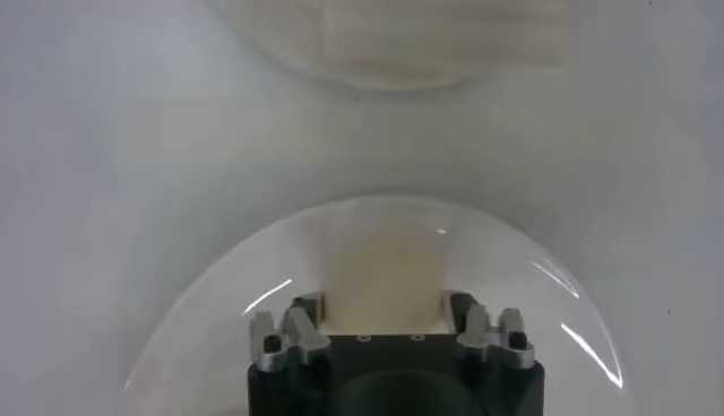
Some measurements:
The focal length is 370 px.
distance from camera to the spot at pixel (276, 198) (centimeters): 23.7
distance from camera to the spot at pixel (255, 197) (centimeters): 23.6
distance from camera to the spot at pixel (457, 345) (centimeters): 15.6
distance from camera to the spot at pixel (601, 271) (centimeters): 25.9
